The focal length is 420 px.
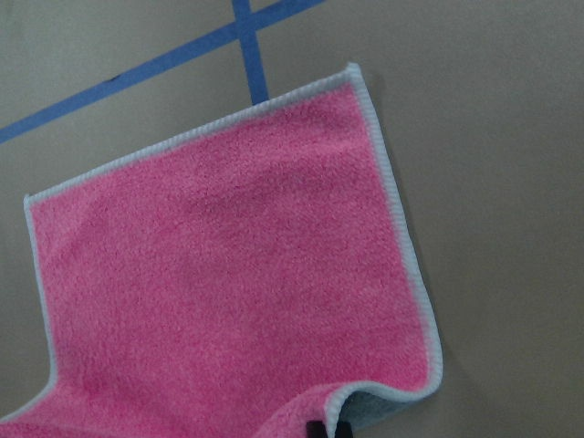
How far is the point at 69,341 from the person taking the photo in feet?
0.910

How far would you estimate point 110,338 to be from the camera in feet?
0.861

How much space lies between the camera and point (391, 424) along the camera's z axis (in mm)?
200

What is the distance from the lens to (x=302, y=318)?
213 millimetres

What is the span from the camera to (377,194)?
0.199 m

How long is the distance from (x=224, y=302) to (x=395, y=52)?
15.4 centimetres

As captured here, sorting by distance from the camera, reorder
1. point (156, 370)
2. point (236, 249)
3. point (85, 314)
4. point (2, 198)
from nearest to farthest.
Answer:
point (236, 249)
point (156, 370)
point (85, 314)
point (2, 198)

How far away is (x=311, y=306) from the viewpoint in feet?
0.692

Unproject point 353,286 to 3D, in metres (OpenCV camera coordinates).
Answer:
(0.030, 0.034, 0.203)

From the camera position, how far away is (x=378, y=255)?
0.652ft

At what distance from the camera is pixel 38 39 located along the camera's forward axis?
288 millimetres

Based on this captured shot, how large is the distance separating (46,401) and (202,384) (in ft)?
0.401

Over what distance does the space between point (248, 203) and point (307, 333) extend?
74 mm

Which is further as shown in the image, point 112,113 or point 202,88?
point 112,113

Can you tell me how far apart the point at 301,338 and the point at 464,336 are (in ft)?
0.251

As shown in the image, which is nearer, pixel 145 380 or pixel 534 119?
pixel 534 119

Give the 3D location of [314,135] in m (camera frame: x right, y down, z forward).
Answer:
(0.011, -0.041, 0.212)

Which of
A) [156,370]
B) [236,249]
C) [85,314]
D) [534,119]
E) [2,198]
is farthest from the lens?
[2,198]

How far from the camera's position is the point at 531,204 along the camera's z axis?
17.7 centimetres

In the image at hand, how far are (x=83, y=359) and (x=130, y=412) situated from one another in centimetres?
4.8

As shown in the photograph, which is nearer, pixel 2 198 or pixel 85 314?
pixel 85 314

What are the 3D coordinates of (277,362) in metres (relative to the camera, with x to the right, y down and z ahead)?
(-0.007, 0.075, 0.218)

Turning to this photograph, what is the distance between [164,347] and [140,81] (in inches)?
6.27
